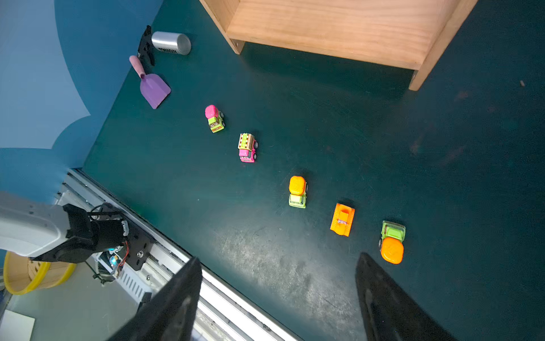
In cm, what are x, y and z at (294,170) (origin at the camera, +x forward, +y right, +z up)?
(36.5, 3.9, -2.5)

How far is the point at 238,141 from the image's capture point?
420 mm

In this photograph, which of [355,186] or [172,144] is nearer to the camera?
[355,186]

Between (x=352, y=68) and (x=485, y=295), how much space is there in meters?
0.372

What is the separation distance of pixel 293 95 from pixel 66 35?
61.5 centimetres

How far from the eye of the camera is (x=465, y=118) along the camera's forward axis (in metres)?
0.296

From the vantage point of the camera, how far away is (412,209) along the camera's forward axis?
0.293 meters

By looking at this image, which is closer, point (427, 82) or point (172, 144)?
point (427, 82)

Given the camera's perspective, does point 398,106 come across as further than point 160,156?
No

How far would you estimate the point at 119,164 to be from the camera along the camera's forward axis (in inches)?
20.89

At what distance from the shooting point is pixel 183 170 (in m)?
0.452

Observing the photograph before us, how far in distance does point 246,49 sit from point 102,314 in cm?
66.5

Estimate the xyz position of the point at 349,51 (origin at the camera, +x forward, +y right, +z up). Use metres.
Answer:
(0.315, 0.123, 0.161)

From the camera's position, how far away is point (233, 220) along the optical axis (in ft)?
1.257

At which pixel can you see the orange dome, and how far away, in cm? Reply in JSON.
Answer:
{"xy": [392, 241], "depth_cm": 26.3}

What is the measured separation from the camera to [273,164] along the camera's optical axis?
0.383 m

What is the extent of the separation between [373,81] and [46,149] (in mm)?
852

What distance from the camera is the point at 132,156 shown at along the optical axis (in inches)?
20.49
